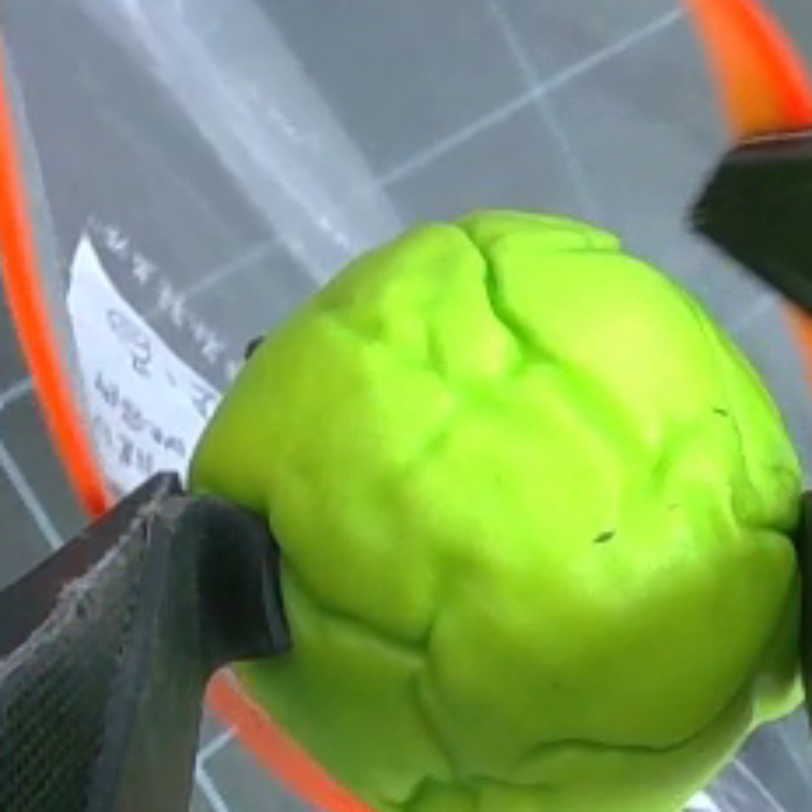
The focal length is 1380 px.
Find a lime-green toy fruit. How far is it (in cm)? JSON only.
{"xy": [509, 523], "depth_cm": 12.5}
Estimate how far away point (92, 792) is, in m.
0.103
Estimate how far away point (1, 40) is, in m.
0.353
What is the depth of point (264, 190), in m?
0.392
